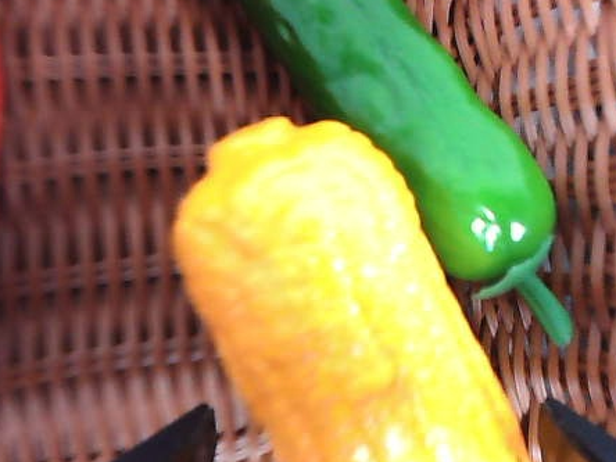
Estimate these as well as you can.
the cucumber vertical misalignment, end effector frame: up 60 mm
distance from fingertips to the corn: 14 mm
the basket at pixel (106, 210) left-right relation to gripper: left
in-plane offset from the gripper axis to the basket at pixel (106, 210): left 65 mm / up 31 mm
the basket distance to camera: 149 mm
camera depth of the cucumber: 136 mm
